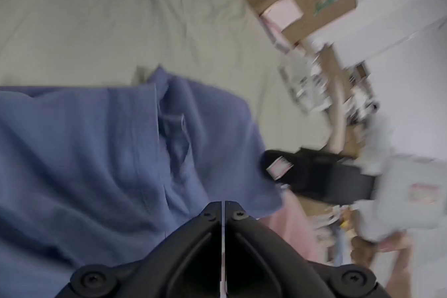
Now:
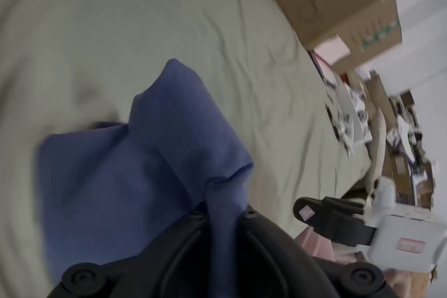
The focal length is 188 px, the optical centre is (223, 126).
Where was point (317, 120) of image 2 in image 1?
[271, 78]
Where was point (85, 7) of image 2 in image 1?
out of view
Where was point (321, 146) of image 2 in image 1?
[279, 105]
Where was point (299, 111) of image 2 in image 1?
[249, 64]
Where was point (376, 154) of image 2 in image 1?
[336, 121]
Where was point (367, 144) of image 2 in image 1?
[326, 110]
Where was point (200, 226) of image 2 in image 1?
on the gripper
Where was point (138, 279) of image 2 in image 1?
on the gripper
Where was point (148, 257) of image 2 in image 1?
on the gripper
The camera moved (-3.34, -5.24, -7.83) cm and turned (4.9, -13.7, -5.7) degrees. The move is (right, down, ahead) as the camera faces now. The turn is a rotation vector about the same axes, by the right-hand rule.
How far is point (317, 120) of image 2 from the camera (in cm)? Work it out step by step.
In image 1: (271, 78)
Lens distortion: too large to triangulate
Estimated depth ≈ 51.7 cm
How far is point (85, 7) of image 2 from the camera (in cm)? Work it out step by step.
In image 1: out of view, so can't triangulate
Estimated depth ≈ 20.4 cm
